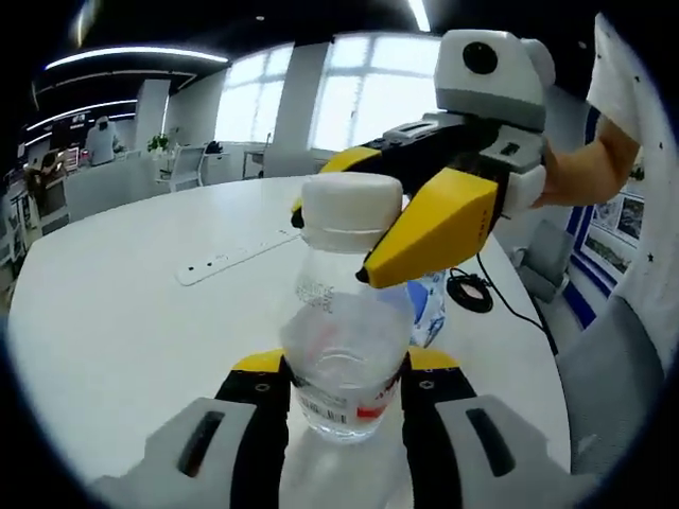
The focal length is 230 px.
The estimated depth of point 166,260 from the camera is 29 centimetres.
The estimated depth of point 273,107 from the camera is 274 centimetres.
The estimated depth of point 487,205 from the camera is 6 centimetres.
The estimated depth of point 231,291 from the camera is 27 centimetres.
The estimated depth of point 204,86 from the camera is 314 centimetres.
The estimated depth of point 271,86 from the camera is 263 centimetres.
